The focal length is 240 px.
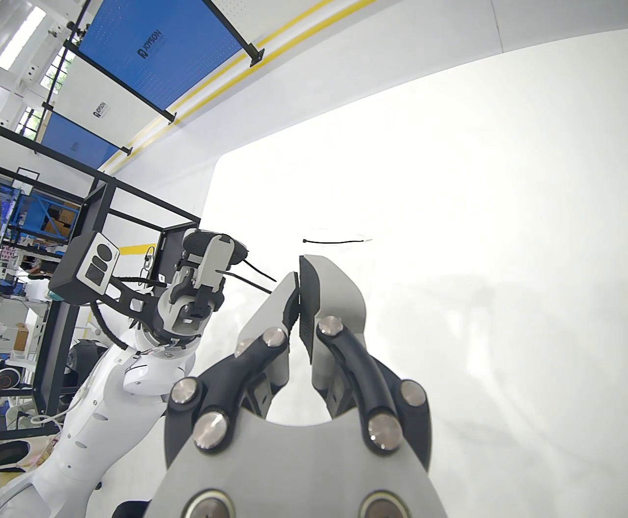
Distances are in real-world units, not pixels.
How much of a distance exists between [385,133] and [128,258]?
2877mm

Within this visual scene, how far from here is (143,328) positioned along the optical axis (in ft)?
0.914

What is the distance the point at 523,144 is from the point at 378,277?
9.58 inches

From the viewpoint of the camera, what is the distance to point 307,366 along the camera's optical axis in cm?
33.9

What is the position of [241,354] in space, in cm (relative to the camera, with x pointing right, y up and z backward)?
(-2.3, -3.6, -8.1)

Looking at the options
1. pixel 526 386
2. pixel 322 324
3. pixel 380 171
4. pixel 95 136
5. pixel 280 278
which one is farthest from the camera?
pixel 95 136

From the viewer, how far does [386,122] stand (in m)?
0.391

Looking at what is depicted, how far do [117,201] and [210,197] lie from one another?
3.450 meters

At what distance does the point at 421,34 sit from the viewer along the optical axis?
1.298 meters

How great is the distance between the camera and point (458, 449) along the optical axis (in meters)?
0.220

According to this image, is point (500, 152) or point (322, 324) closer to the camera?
point (322, 324)

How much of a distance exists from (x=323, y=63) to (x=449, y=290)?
2035 millimetres

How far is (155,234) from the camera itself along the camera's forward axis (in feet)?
7.316

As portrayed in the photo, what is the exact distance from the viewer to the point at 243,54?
222.9 centimetres

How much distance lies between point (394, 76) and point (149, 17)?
2.104 m

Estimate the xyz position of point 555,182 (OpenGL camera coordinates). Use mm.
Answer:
(274, 76, -237)

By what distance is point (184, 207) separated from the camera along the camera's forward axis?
2.064 metres

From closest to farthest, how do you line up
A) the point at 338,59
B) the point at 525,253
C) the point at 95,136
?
the point at 525,253, the point at 338,59, the point at 95,136

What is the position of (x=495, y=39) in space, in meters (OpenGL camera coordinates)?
(0.942, 1.061, -1.039)

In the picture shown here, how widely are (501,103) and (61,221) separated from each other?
186.81 inches

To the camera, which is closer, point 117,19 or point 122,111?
point 117,19

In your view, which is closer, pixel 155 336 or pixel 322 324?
pixel 322 324

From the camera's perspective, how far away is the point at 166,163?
8.521 ft
